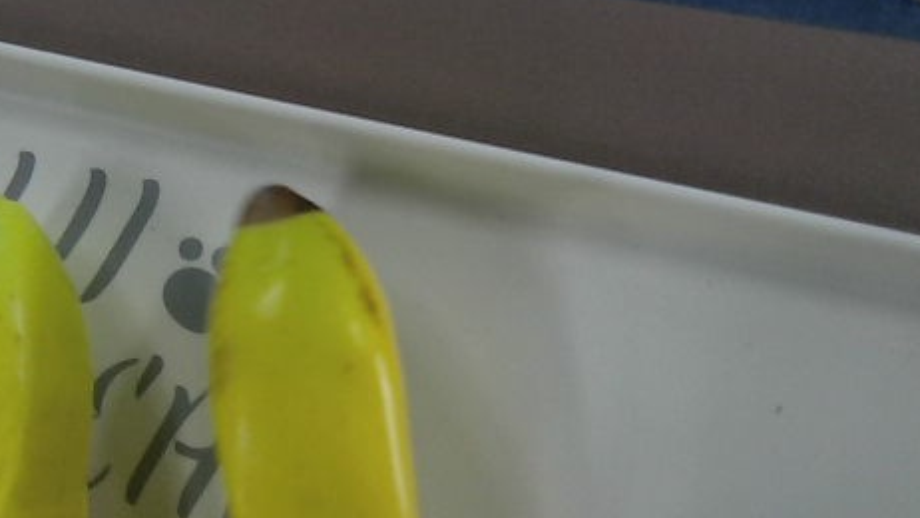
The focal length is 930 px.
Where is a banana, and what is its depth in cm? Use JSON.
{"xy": [307, 383], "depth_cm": 14.9}
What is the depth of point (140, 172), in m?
0.196
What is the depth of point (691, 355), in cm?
17.7
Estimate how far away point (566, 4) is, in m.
0.192
